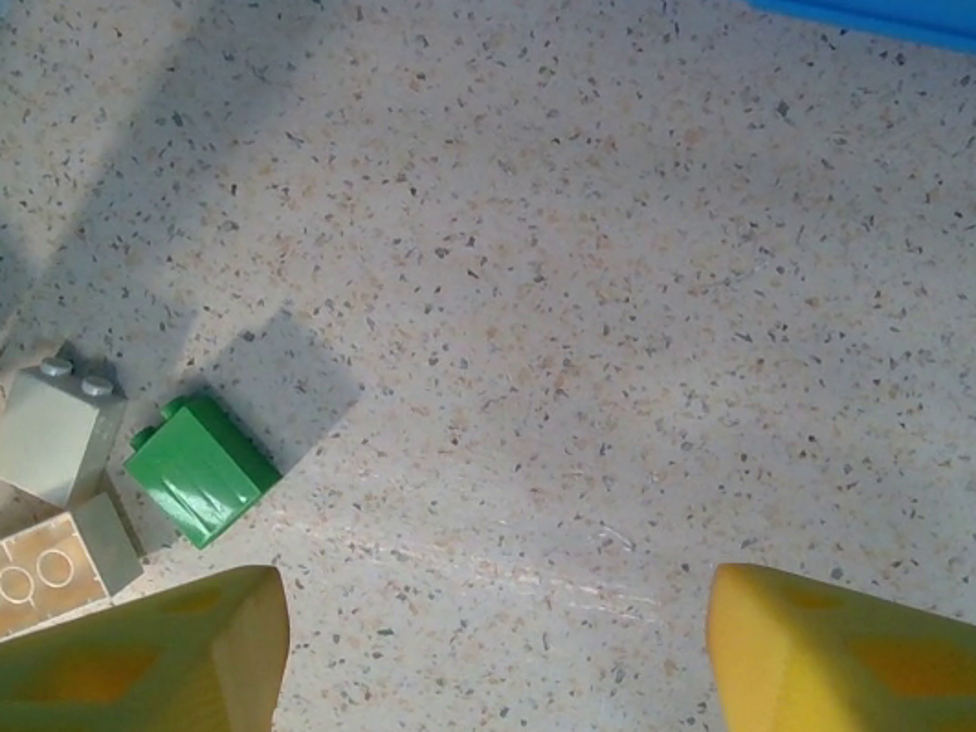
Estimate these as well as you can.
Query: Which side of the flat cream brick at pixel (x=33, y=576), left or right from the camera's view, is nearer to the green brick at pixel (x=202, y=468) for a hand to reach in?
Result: right
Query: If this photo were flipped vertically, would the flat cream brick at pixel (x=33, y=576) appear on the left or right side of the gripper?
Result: left
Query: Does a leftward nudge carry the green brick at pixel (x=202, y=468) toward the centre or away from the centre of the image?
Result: away from the centre
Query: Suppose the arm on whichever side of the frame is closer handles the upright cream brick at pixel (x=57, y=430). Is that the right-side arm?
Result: no
